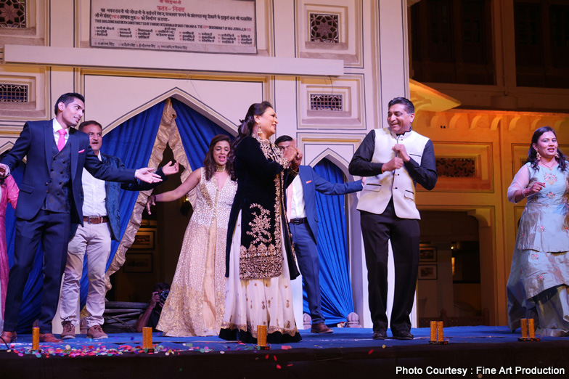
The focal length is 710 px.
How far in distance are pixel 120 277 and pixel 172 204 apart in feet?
4.61

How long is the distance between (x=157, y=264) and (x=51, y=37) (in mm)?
5065

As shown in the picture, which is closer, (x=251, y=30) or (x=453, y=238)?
(x=251, y=30)

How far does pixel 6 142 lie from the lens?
22.8 feet

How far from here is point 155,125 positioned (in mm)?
7450

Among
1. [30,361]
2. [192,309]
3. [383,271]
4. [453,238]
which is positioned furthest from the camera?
[453,238]

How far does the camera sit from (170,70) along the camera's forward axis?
7358mm

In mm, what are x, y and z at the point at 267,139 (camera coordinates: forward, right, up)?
(4360, -105, 307)

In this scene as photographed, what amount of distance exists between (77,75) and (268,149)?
12.2 feet

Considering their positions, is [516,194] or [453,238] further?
[453,238]

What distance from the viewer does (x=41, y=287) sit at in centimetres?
689

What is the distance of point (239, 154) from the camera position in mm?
4247

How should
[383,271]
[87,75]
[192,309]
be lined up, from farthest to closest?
[87,75]
[192,309]
[383,271]

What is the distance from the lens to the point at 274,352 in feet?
11.6

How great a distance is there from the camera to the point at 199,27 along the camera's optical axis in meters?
7.50

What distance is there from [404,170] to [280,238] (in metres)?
0.96

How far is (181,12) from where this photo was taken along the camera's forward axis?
7473 millimetres

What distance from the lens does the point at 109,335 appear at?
6098 mm

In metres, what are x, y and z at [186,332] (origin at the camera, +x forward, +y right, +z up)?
(5.78, -0.81, -1.17)

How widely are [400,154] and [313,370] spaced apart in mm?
1534

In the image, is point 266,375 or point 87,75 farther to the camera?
point 87,75

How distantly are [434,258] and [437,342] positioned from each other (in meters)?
10.0

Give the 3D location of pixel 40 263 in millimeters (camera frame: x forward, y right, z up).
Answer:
(6923, -2397, -730)
